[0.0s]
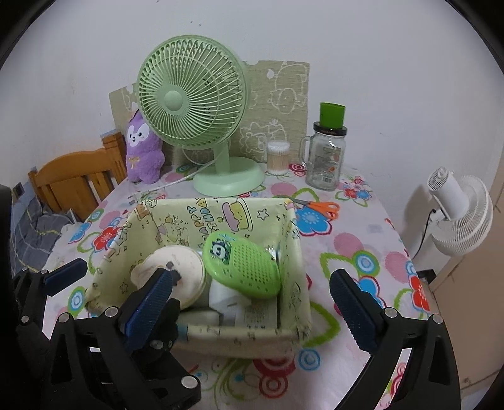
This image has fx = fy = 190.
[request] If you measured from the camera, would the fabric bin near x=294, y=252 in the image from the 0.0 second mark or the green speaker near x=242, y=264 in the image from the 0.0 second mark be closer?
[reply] Should be the fabric bin.
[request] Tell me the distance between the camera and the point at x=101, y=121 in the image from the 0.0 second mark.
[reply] That's 46.3 cm.
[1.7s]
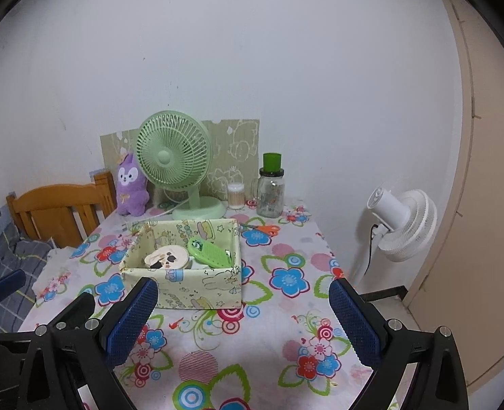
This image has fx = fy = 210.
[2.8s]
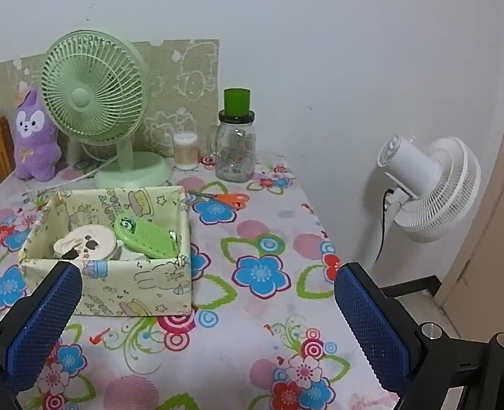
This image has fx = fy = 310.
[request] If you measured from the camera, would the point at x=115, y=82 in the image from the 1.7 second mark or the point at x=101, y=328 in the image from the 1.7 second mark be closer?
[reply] The nearer one is the point at x=101, y=328 in the image from the 1.7 second mark.
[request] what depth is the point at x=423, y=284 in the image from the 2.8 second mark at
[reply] Close to 129.6 cm.
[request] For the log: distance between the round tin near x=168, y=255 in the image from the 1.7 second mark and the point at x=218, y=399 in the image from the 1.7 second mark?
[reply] My estimate is 25.1 cm.
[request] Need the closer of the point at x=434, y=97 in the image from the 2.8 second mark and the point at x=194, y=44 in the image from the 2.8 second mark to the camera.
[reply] the point at x=194, y=44 in the image from the 2.8 second mark
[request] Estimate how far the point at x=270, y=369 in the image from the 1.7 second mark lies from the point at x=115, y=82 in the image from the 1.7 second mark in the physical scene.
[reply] Approximately 90.4 cm.
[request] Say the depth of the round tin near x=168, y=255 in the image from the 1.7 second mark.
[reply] 34.1 cm.
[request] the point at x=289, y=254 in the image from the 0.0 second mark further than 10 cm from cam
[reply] Yep
